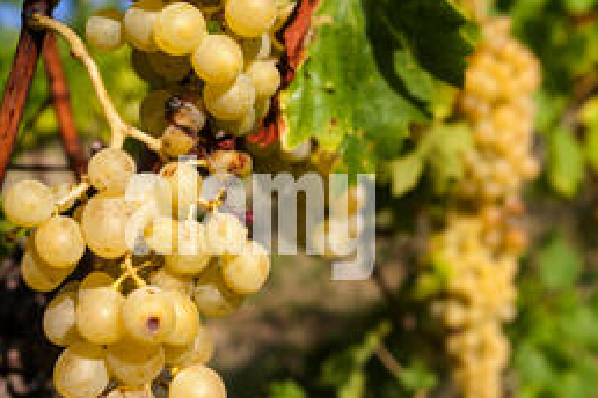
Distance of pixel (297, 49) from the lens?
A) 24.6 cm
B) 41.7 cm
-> B)
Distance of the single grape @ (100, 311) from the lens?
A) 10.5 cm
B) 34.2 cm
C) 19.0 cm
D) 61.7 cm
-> B)
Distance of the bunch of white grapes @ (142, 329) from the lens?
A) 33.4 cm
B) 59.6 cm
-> A)
